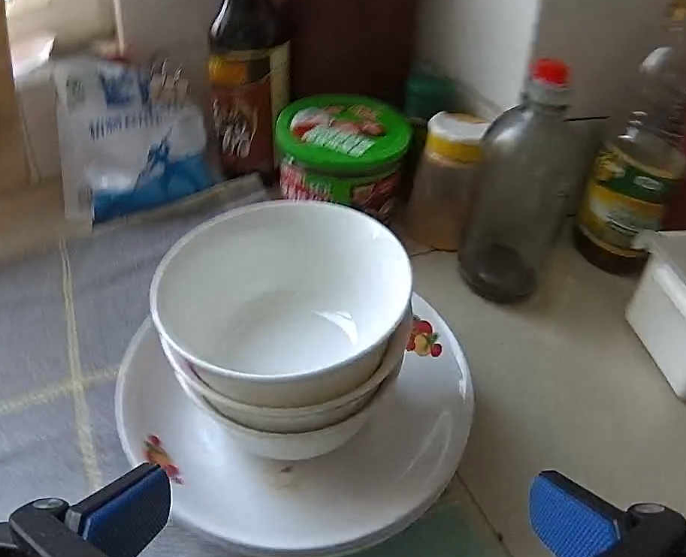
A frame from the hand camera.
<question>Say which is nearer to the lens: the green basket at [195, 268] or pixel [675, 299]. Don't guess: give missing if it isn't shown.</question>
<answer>missing</answer>
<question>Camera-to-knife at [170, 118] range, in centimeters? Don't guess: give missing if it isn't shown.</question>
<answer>missing</answer>
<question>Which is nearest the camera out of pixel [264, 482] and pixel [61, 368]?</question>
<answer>Pixel [264, 482].</answer>
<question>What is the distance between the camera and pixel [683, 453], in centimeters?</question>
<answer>29.0cm.</answer>
